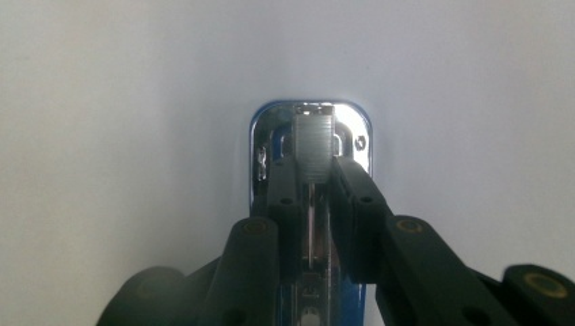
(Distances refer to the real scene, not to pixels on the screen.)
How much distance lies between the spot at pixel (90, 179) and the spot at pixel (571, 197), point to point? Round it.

24 centimetres or so.

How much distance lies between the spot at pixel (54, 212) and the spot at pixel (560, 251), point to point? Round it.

25 centimetres or so.

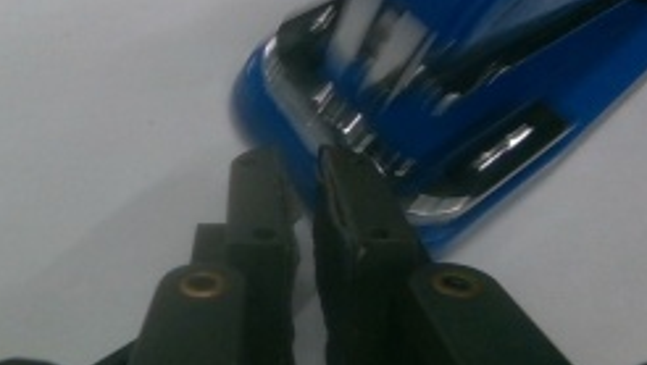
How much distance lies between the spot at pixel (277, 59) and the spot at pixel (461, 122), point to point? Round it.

4 centimetres or so.

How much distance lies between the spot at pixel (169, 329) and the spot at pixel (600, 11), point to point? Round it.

12 centimetres or so.

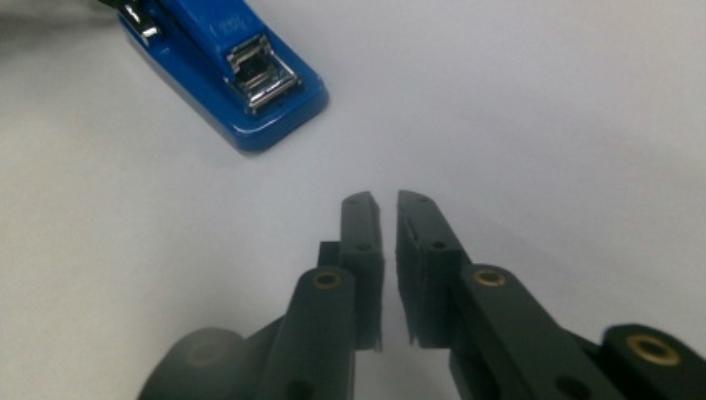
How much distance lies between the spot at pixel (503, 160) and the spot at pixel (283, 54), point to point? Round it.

11 centimetres or so.

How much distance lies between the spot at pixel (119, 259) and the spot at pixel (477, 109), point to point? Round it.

16 centimetres or so.

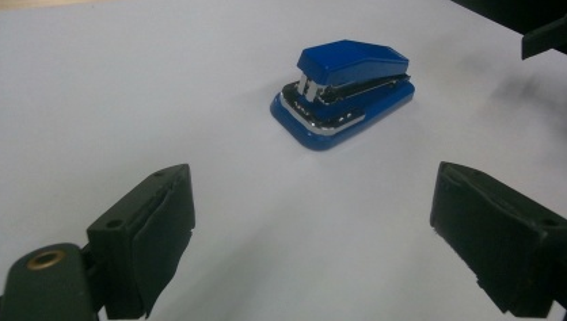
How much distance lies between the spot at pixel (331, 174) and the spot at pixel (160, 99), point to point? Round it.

13 centimetres or so.

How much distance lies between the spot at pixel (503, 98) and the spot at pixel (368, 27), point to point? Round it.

17 centimetres or so.

